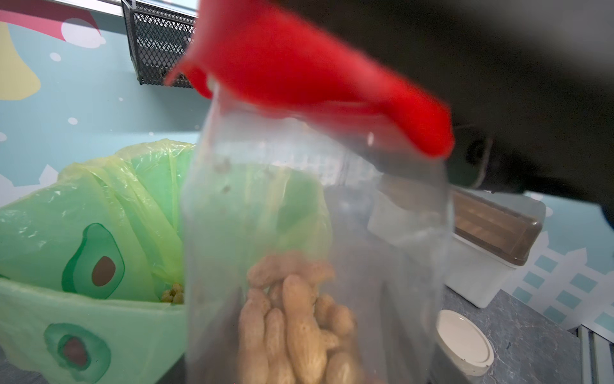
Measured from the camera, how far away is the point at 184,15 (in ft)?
1.300

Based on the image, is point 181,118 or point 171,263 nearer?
point 171,263

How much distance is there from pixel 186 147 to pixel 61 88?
0.307 m

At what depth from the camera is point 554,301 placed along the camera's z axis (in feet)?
1.657

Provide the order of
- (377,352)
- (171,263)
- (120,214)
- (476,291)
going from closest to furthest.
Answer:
1. (377,352)
2. (120,214)
3. (171,263)
4. (476,291)

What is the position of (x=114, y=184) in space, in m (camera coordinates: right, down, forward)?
(-0.183, -0.001, 0.200)

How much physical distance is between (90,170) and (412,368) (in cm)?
26.1

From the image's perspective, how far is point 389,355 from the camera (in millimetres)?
62

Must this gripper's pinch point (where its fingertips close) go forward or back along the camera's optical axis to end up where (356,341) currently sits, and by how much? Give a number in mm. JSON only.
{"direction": "back", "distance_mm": 40}

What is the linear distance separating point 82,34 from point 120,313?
49.2 cm

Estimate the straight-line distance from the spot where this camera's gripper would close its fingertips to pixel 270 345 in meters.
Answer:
0.045

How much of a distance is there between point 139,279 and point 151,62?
26.1cm

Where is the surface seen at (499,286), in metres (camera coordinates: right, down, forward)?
(0.391, 0.195, 0.442)

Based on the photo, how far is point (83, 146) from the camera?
1.339 feet

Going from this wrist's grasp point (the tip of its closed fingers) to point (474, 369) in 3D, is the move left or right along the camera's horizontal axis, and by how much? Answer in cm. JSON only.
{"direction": "right", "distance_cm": 22.5}

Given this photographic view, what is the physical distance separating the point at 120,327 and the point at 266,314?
70 mm

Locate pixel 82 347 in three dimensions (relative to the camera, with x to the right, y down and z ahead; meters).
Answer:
(-0.106, 0.070, 0.100)

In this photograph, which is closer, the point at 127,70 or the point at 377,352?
the point at 377,352

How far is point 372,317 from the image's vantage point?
0.067 meters

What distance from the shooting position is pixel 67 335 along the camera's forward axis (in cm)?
9.8

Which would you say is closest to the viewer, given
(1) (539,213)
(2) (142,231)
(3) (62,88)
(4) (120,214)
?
(4) (120,214)

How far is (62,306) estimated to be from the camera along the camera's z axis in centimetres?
9.3

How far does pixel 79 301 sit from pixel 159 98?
47.7 cm

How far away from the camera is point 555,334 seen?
1.460 feet

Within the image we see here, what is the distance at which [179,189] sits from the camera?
269 millimetres

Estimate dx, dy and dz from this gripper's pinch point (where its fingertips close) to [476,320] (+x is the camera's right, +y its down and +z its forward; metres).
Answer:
(0.346, 0.211, 0.350)

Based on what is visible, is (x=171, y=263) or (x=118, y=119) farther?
(x=118, y=119)
